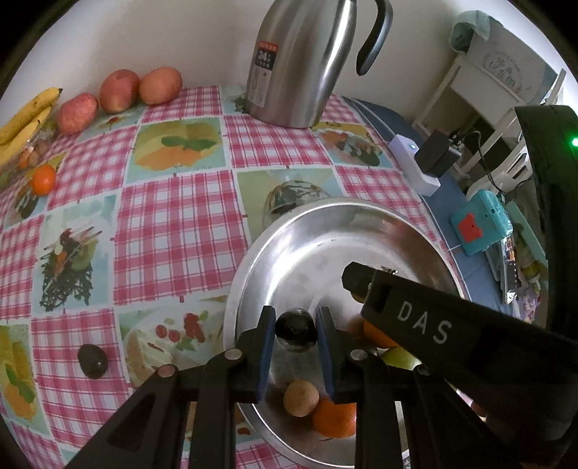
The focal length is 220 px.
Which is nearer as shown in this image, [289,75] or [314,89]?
[289,75]

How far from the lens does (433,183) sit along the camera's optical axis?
0.921 feet

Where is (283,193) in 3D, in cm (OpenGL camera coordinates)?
(-1.0, 6.2, -22.0)

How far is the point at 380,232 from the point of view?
0.21 meters

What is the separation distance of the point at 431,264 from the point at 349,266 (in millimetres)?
126

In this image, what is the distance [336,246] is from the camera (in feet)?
0.67

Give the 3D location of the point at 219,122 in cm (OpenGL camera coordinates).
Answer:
(-10.0, 17.9, -25.0)

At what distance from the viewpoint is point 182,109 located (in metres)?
0.25

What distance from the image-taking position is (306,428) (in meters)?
0.12

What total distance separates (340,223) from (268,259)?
0.263 ft

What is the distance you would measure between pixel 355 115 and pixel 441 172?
0.648ft

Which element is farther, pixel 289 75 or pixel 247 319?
pixel 289 75

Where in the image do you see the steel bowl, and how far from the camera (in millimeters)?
[325, 224], 193 millimeters

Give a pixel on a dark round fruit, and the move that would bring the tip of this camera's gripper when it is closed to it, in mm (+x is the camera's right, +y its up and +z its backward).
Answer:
(296, 329), offset (2, -6, 16)

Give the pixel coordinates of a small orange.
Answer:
[43,179]

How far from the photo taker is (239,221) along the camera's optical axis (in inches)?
7.59

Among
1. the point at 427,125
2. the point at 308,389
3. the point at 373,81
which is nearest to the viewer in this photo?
the point at 308,389

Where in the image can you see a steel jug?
(300, 61)

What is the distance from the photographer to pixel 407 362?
13.8 centimetres

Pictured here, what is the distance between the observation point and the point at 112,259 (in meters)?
0.14

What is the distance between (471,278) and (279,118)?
0.37m
